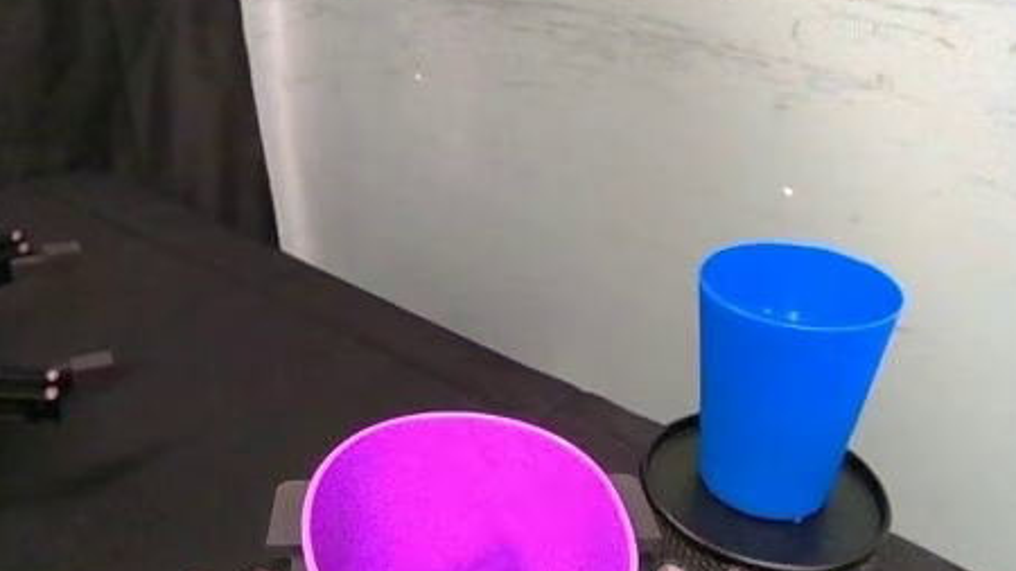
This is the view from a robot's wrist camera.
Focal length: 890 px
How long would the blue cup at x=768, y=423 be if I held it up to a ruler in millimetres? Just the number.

94

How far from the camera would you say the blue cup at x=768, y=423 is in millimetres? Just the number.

285

